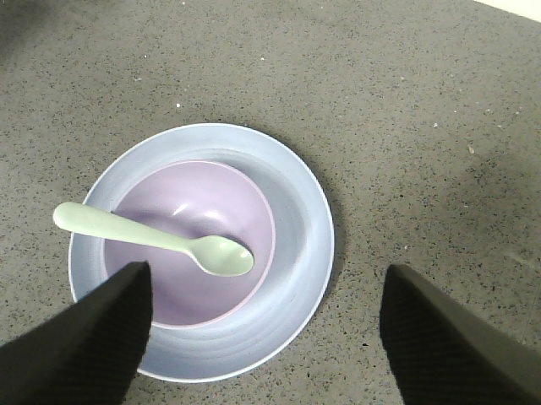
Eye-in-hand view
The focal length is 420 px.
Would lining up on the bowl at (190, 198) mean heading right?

no

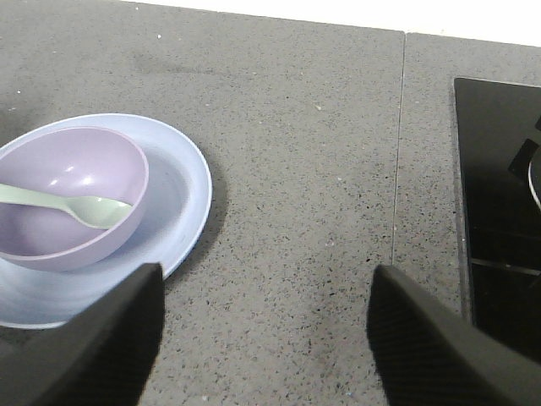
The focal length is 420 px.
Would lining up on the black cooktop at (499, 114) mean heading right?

yes

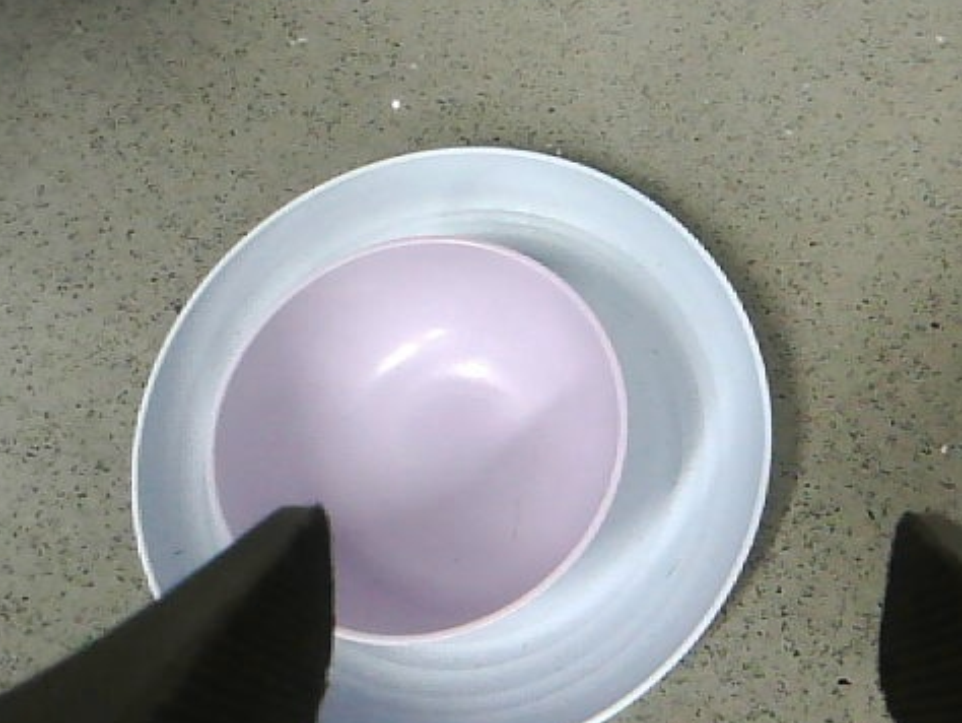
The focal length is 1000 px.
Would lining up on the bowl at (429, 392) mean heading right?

no

